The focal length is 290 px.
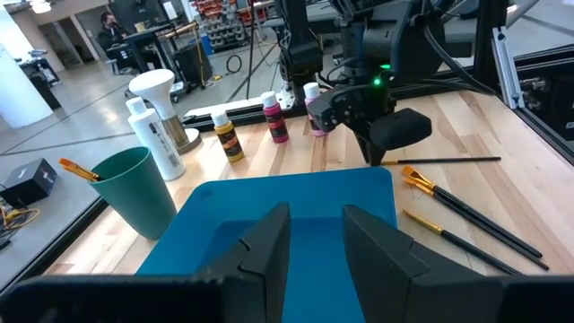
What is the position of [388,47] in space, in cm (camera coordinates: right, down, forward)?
(9.7, -11.4, 28.3)

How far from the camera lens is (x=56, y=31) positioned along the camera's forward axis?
5.090m

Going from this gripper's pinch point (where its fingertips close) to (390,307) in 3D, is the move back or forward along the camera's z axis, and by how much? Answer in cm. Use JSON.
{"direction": "back", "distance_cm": 4.3}

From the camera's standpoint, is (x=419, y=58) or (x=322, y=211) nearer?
(x=419, y=58)

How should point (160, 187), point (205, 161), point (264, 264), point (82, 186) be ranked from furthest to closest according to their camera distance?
point (82, 186), point (205, 161), point (160, 187), point (264, 264)

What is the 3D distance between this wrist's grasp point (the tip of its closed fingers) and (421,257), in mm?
48

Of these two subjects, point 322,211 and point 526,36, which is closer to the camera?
point 322,211

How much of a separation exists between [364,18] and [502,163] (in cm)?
26.4

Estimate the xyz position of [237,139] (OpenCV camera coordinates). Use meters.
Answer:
(-0.100, -0.047, 0.557)

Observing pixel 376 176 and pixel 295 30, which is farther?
pixel 295 30

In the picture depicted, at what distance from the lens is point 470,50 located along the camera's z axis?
2.226ft

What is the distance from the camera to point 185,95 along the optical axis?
13.653ft

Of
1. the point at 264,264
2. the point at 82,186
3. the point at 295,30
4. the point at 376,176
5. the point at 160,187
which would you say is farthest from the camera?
the point at 82,186

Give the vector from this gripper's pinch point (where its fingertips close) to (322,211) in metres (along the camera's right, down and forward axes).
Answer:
(0.032, 0.042, 0.267)

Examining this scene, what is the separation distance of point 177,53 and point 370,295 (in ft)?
14.626

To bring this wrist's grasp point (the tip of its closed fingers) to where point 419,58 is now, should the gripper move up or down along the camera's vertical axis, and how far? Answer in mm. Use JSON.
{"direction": "up", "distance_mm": 121}

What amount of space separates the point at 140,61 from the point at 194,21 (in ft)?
4.527

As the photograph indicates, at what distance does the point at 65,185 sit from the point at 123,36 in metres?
2.191

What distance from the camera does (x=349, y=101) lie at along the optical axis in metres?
0.358

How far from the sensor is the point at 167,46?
391.7cm

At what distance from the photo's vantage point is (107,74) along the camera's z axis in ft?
18.190

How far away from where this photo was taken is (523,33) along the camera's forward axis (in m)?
2.846

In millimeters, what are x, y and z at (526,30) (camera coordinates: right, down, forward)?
(2381, -1336, 2883)

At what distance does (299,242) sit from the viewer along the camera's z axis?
356mm

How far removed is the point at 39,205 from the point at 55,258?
9.059 ft

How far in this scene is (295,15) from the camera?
1.756 feet

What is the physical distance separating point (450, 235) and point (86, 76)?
6.917 meters
